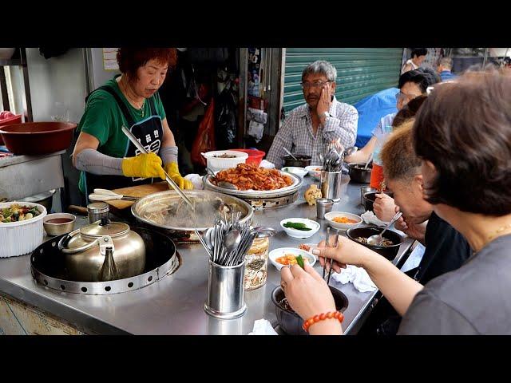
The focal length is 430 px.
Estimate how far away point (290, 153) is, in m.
4.270
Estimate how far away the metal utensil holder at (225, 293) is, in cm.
160.3
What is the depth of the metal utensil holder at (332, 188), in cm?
295.7
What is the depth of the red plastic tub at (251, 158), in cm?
354.3
